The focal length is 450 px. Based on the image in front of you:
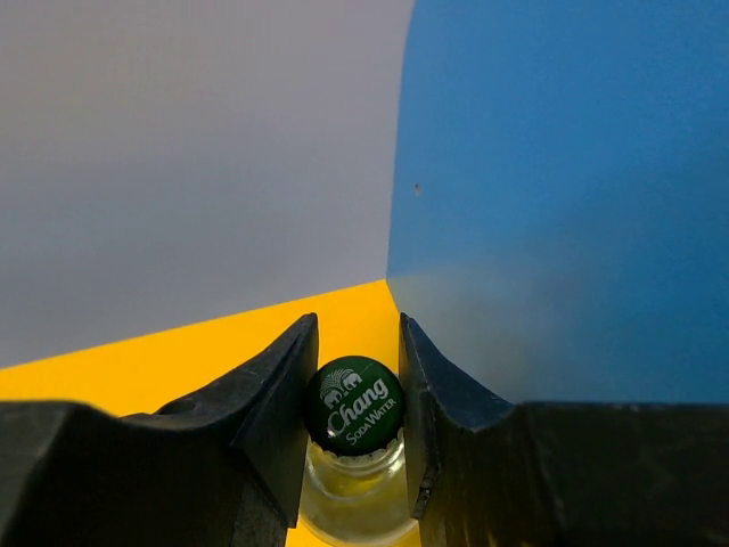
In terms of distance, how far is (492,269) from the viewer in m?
0.168

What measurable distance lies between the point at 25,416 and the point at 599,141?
0.108m

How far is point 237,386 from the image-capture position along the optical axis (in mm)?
86

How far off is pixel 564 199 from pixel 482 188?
0.047 meters

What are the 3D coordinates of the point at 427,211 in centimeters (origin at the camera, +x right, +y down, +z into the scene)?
(2.7, -3.0, 22.6)

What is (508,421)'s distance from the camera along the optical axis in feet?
0.108

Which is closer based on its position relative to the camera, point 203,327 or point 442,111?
point 442,111

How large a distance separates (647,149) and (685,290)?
1.11 inches

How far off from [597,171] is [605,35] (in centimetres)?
2.8

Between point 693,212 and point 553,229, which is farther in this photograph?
point 553,229

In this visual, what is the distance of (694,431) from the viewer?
0.032 metres

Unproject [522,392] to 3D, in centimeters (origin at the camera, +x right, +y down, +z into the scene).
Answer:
(5.5, 4.5, 16.7)

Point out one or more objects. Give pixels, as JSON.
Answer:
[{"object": "clear bottle", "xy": [353, 501]}]

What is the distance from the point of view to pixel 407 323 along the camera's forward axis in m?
0.135

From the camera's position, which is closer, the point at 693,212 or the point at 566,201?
the point at 693,212

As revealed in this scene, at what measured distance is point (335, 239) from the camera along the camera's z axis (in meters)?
0.346

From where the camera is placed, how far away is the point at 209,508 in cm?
6.0

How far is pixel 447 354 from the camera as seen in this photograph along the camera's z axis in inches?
9.56
